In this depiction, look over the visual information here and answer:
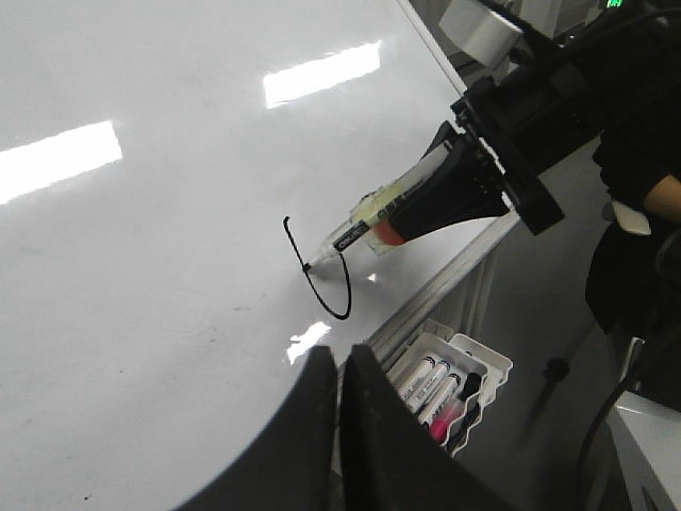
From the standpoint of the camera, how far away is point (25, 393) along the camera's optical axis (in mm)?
243

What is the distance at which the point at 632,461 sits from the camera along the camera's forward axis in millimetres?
475

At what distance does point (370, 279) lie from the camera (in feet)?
1.33

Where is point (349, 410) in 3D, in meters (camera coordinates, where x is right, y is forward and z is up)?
(0.001, 0.090, -0.030)

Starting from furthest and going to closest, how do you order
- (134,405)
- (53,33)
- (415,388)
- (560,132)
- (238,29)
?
(415,388), (238,29), (53,33), (560,132), (134,405)

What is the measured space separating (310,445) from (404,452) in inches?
0.52

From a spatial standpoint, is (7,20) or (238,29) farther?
(238,29)

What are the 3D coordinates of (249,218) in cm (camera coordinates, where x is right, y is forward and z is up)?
(-6.3, 36.0, 1.1)

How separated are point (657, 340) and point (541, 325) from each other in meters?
1.25

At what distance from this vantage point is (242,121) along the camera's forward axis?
1.290ft

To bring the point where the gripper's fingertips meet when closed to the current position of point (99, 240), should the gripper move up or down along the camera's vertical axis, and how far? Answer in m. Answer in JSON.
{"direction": "up", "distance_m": 0.030}

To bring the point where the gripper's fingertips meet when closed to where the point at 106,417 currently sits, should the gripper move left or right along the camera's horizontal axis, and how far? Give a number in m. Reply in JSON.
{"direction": "left", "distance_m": 0.114}

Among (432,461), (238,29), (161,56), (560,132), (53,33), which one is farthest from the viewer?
(238,29)

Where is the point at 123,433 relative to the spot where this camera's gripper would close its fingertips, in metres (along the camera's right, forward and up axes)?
(-0.106, 0.144, -0.065)

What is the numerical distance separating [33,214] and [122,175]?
0.06 meters

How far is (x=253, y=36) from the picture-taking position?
1.444ft

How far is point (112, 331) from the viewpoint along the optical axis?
276 millimetres

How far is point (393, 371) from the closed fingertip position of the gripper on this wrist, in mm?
468

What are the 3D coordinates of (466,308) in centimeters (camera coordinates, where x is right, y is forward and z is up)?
(17.7, 74.0, -10.4)

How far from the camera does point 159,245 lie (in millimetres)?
312

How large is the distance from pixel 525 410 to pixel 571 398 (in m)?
0.16

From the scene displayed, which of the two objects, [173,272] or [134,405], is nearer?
[134,405]

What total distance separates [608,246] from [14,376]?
115.8cm

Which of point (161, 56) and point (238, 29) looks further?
point (238, 29)

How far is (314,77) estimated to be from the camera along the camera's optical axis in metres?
0.47

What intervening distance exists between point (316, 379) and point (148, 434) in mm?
210

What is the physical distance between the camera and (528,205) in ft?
0.89
